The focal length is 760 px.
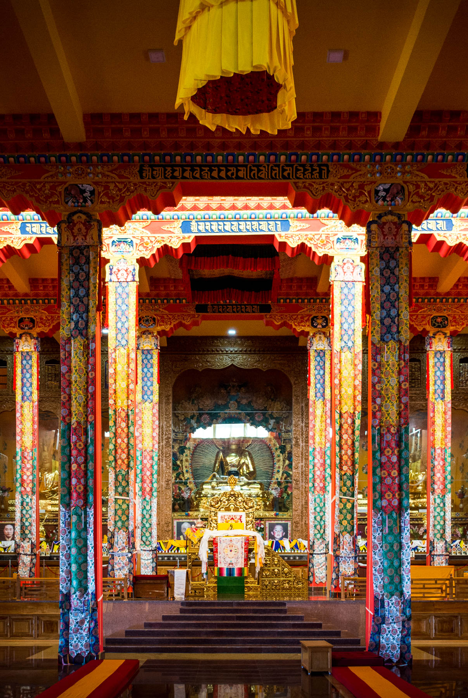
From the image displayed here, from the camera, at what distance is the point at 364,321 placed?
44.6 ft

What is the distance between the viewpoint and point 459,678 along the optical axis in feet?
25.0

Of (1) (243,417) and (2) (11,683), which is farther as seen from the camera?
(1) (243,417)

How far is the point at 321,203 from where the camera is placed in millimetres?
8898

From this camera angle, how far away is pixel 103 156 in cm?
857

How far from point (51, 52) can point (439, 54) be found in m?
3.69

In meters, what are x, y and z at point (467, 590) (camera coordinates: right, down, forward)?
(3.82, 3.95, 12.41)

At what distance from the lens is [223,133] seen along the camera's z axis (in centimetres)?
848

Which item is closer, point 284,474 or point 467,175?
point 467,175

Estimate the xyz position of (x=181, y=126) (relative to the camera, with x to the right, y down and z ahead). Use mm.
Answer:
(-588, -2484, 8477)

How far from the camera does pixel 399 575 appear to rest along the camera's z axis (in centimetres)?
802

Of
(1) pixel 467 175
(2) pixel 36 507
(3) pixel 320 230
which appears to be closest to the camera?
(1) pixel 467 175

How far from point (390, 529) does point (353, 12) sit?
5143 millimetres

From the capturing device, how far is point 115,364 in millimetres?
11656

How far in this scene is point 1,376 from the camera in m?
20.7

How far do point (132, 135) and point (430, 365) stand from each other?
987cm

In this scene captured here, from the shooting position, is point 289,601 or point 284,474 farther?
point 284,474

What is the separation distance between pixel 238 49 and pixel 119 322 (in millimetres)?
7448

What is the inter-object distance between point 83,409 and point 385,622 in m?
3.92

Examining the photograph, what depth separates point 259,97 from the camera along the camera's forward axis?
18.9ft

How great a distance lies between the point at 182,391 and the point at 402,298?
12.9m

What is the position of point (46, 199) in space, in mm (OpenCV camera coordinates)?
(-2121, -1694, 8594)

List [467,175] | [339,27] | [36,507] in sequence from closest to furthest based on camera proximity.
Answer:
[339,27]
[467,175]
[36,507]
